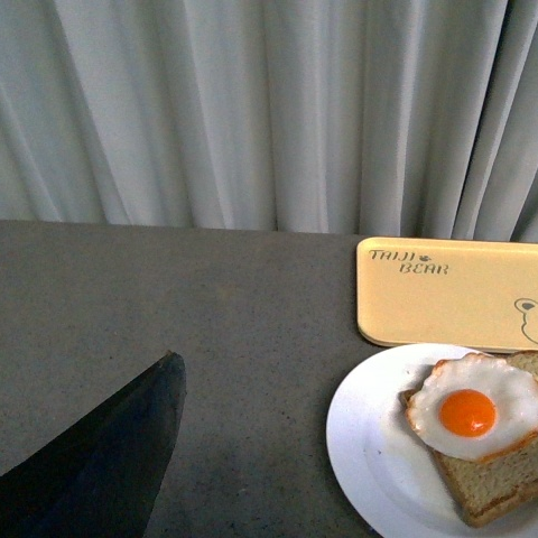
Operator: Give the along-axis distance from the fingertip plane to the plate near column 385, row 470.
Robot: 146 mm ahead.
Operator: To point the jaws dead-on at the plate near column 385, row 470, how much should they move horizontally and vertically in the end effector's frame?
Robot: 41 mm to the right and 235 mm down in the gripper's frame.
